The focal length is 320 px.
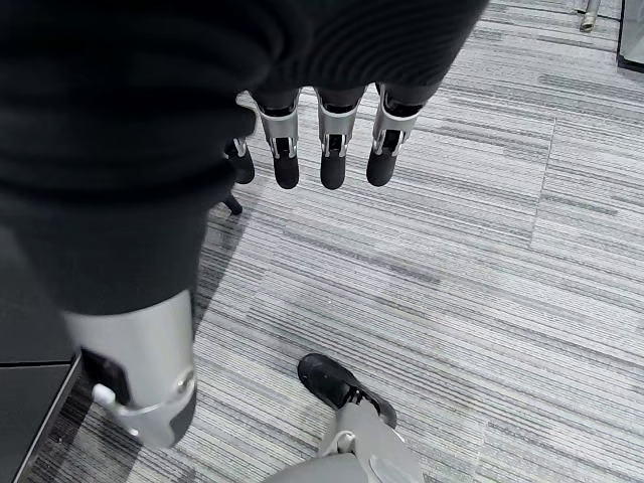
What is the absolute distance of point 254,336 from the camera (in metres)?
0.611

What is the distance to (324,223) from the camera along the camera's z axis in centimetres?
66.3

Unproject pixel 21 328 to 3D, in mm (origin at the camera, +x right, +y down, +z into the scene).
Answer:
(-288, 74, 319)

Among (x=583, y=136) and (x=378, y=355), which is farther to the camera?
(x=583, y=136)

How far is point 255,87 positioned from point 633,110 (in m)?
0.922

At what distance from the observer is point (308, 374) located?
55.6 centimetres

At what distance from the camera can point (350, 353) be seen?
0.574m

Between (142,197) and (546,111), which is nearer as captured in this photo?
(142,197)

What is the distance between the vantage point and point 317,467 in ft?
0.737

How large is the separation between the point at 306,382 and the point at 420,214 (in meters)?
0.389

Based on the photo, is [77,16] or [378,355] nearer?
[77,16]

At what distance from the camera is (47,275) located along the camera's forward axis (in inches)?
2.50

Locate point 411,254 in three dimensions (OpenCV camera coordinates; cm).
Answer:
(20.2, -0.2, 61.4)

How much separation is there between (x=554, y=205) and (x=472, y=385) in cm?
37.2

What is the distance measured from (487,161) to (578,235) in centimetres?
21.2

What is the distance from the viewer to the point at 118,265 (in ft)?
0.217

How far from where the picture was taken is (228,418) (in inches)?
22.53

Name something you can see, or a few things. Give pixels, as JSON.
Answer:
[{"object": "floor", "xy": [482, 252]}]
